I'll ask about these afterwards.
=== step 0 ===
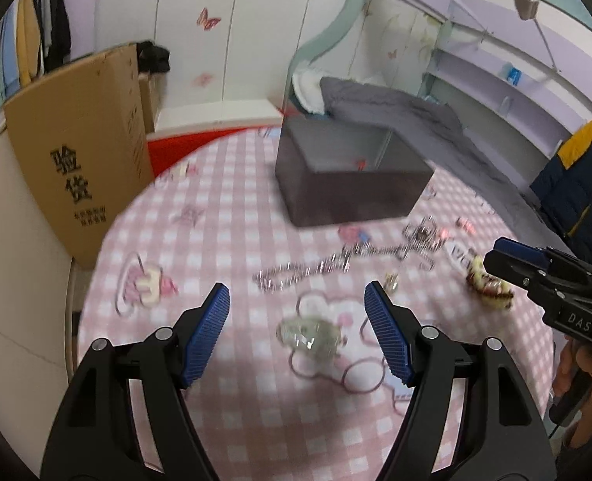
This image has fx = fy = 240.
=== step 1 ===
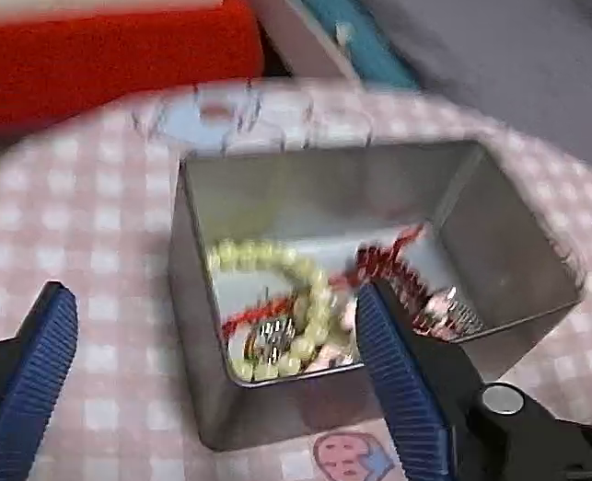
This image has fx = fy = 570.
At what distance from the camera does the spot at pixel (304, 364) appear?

23.0 cm.

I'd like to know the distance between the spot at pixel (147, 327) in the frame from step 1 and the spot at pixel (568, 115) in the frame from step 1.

79.2 cm.

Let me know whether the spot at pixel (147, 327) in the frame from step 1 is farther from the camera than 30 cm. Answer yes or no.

No.

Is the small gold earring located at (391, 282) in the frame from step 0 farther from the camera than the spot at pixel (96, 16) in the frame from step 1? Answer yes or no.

No.

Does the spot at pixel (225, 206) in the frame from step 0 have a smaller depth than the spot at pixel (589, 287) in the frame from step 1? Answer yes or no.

Yes.

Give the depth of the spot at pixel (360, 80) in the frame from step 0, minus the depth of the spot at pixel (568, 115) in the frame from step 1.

50.7 cm.

